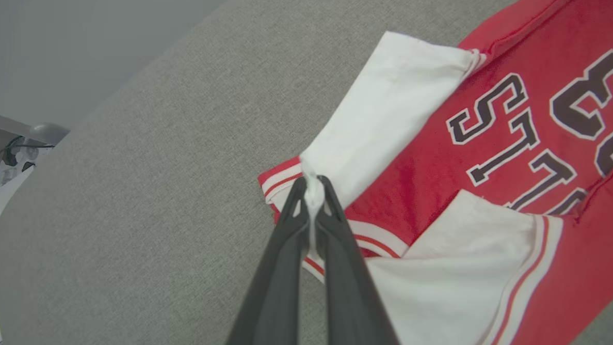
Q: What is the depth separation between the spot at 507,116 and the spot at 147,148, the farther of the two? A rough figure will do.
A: 6 centimeters
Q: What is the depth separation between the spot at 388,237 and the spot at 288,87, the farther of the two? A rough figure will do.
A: 5 centimeters
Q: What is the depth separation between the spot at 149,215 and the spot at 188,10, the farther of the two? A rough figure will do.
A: 22 centimeters
